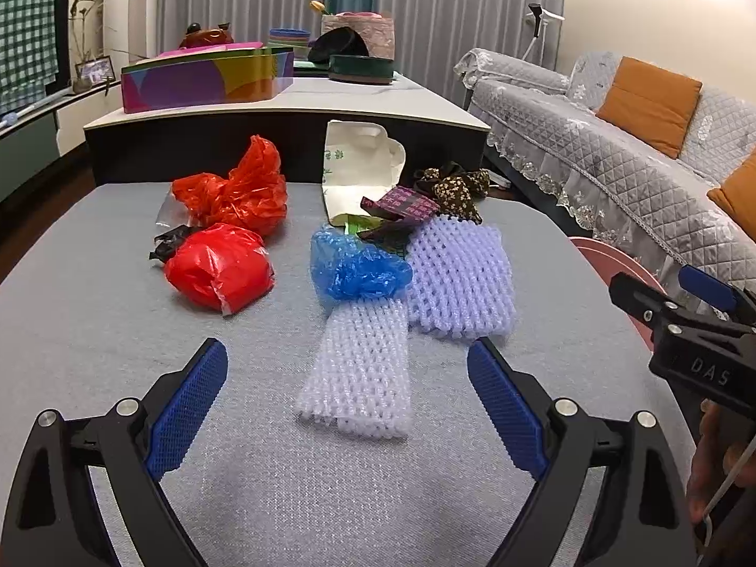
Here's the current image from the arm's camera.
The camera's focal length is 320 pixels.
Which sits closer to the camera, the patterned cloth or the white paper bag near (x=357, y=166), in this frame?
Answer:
The nearer one is the patterned cloth.
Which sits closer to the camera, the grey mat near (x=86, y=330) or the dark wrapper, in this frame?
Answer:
The nearer one is the grey mat.
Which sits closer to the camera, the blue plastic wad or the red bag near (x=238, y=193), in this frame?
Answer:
The nearer one is the blue plastic wad.
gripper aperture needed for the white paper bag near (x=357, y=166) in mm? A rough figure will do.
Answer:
Approximately 93 mm.
